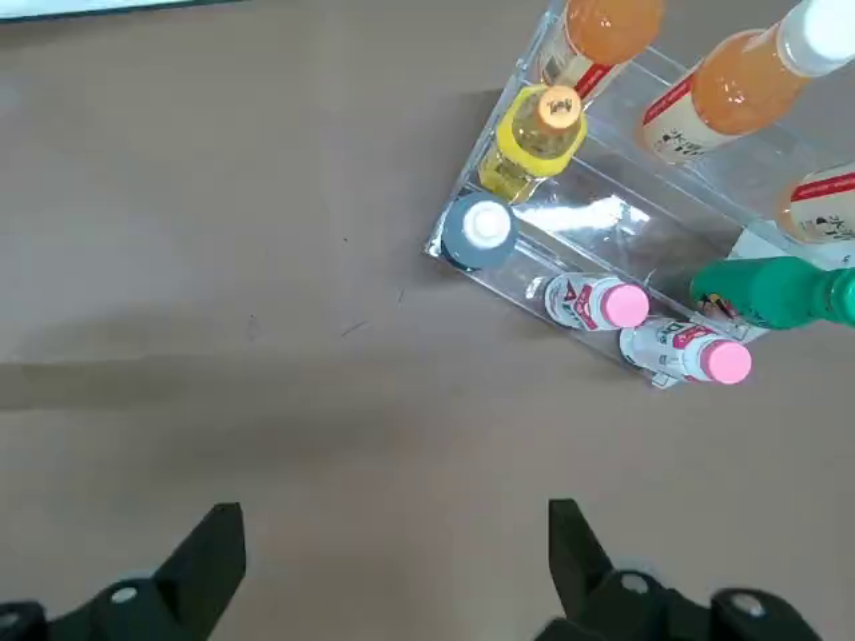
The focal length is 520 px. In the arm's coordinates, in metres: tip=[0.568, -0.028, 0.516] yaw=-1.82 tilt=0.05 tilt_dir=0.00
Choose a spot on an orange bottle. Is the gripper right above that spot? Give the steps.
Orange bottle: pixel (755, 74)
Going straight down, the gripper lands at: (429, 339)
Offset right in the picture ≈ 0.200 m
Offset up in the picture ≈ 0.189 m
Picture right, in the arm's axes = (cos(yaw), sin(yaw)) = (cos(-1.82), sin(-1.82)) = (-0.247, -0.969)
Picture up, in the arm's axes = (-sin(yaw), cos(yaw)) = (0.969, -0.247)
Move = offset right * picture right + offset up * picture up = 0.200 * (-0.247, -0.969) + 0.189 * (0.969, -0.247) = (0.134, -0.240) m
Target = tip + move = (0.568, -0.028) + (0.134, -0.240) = (0.702, -0.268) m
Distance to move = sqrt(0.134^2 + (-0.240)^2) = 0.275 m
Lined up (within 0.02 m)? 0.275 >= 0.02, so no
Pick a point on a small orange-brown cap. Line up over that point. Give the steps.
Small orange-brown cap: pixel (559, 107)
Going straight down, the gripper lands at: (429, 339)
Offset right in the picture ≈ 0.092 m
Offset up in the picture ≈ 0.182 m
Picture right, in the arm's axes = (cos(yaw), sin(yaw)) = (cos(-1.82), sin(-1.82)) = (-0.247, -0.969)
Picture up, in the arm's axes = (-sin(yaw), cos(yaw)) = (0.969, -0.247)
Move = offset right * picture right + offset up * picture up = 0.092 * (-0.247, -0.969) + 0.182 * (0.969, -0.247) = (0.154, -0.134) m
Target = tip + move = (0.568, -0.028) + (0.154, -0.134) = (0.722, -0.162) m
Distance to move = sqrt(0.154^2 + (-0.134)^2) = 0.204 m
Already lined up (within 0.02 m)? 0.204 >= 0.02, so no
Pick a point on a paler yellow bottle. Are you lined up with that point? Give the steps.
Paler yellow bottle: pixel (541, 130)
Going straight down, the gripper lands at: (429, 339)
Offset right in the picture ≈ 0.082 m
Offset up in the picture ≈ 0.172 m
Picture right, in the arm's axes = (cos(yaw), sin(yaw)) = (cos(-1.82), sin(-1.82)) = (-0.247, -0.969)
Picture up, in the arm's axes = (-sin(yaw), cos(yaw)) = (0.969, -0.247)
Move = offset right * picture right + offset up * picture up = 0.082 * (-0.247, -0.969) + 0.172 * (0.969, -0.247) = (0.146, -0.122) m
Target = tip + move = (0.568, -0.028) + (0.146, -0.122) = (0.714, -0.150) m
Distance to move = sqrt(0.146^2 + (-0.122)^2) = 0.190 m
Lined up (within 0.02 m)? 0.190 >= 0.02, so no
